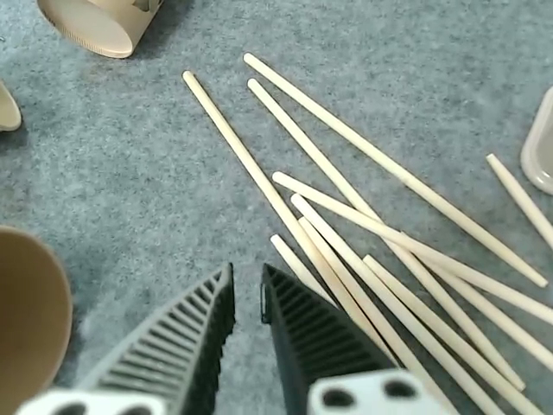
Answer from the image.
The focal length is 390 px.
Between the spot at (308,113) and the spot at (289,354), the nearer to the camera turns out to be the spot at (289,354).
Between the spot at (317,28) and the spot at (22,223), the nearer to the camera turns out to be the spot at (22,223).
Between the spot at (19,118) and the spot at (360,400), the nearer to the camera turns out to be the spot at (360,400).
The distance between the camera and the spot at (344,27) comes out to 23.0 centimetres.
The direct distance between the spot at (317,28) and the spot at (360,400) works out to 21.4 centimetres.
